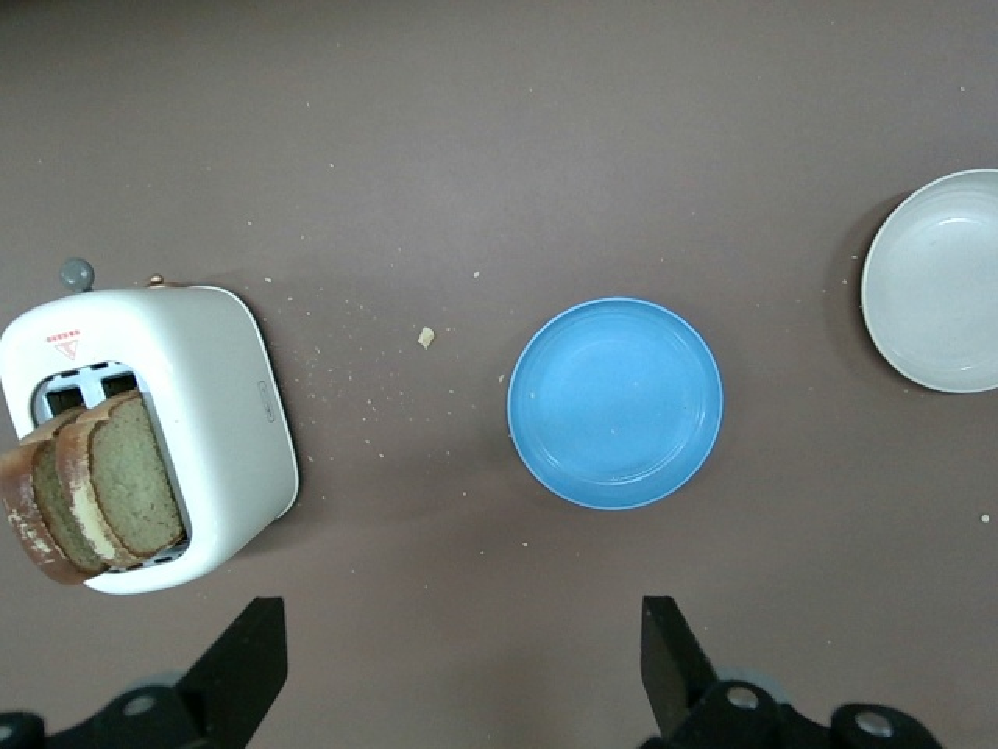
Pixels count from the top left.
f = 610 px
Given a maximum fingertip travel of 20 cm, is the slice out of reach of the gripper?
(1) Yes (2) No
(1) Yes
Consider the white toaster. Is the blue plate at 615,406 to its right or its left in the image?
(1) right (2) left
(1) right
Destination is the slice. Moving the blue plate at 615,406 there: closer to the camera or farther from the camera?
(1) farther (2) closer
(2) closer
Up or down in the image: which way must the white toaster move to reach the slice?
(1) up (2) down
(2) down
